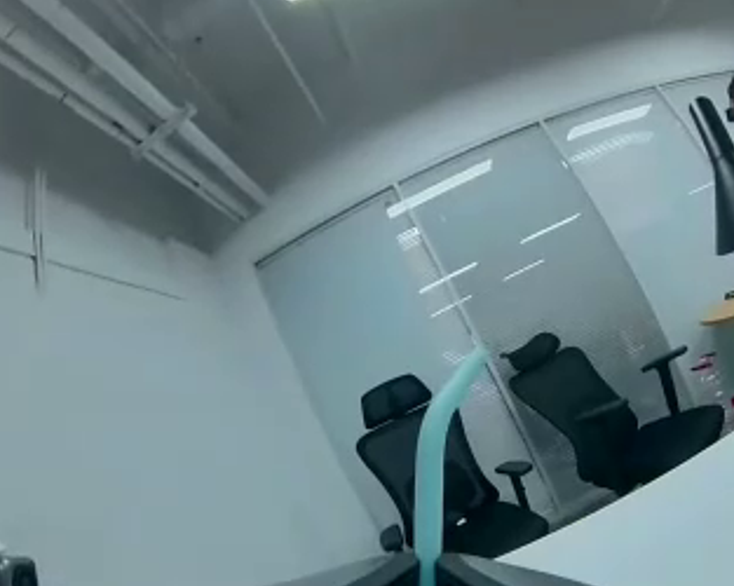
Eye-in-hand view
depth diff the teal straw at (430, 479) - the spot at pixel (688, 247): -5.3 ft
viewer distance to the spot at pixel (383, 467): 4.7 ft
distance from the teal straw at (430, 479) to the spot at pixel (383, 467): 5.0 ft
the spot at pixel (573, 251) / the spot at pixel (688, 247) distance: 2.6 ft
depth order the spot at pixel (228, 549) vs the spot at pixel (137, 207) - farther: the spot at pixel (137, 207)
